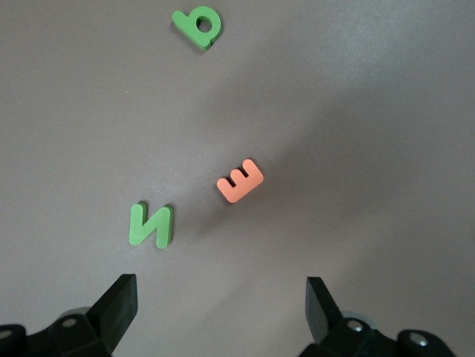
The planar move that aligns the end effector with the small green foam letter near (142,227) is 6 cm left and 2 cm up.
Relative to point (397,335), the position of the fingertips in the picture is higher.
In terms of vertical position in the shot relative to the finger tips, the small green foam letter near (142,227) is further up.
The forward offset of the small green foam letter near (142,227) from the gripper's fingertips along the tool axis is 5 cm.
